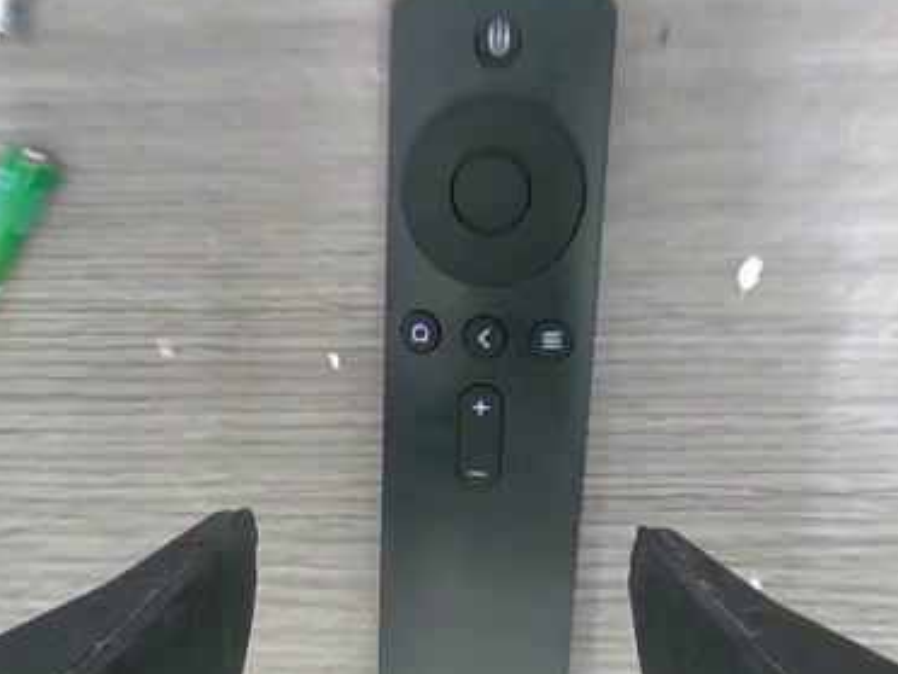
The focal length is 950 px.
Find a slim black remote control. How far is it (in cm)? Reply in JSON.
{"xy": [498, 66], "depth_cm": 15.7}
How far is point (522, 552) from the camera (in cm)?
17.9
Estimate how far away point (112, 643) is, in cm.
9.4
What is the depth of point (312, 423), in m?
0.19
